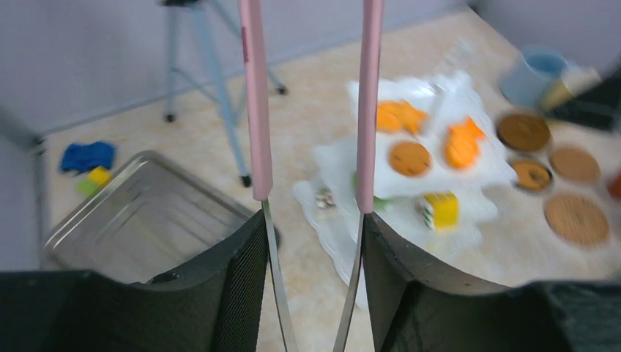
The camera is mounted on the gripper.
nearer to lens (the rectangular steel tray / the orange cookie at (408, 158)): the orange cookie
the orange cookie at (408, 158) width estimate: 4 centimeters
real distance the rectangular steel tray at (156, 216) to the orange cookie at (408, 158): 46 centimeters
